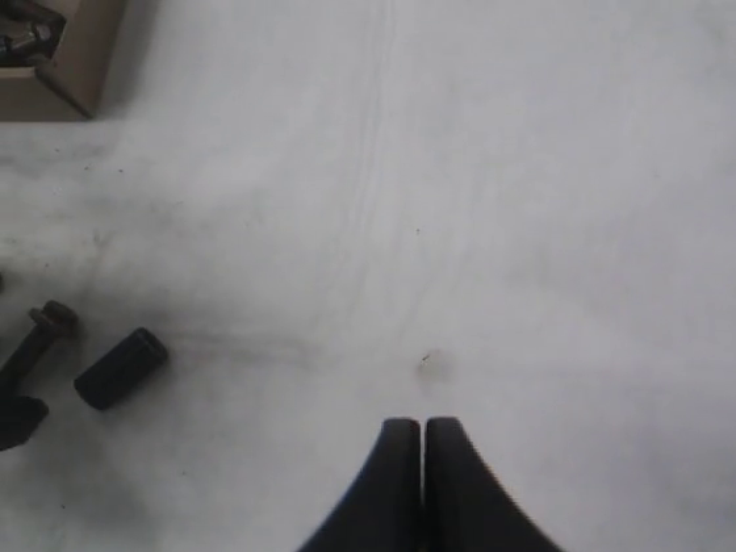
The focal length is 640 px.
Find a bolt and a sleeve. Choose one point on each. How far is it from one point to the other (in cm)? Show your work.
Bolt: pixel (36, 333), depth: about 28.2 cm
Sleeve: pixel (122, 367), depth: about 27.0 cm
Difference across the image: about 4.5 cm
Depth difference = 28.2 - 27.0 = 1.2 cm
Distance = sqrt(difference across the image^2 + depth difference^2) = sqrt(4.5^2 + 1.2^2) = 4.7 cm
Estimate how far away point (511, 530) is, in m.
0.08
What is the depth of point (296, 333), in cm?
28.1
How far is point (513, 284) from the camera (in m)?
0.28
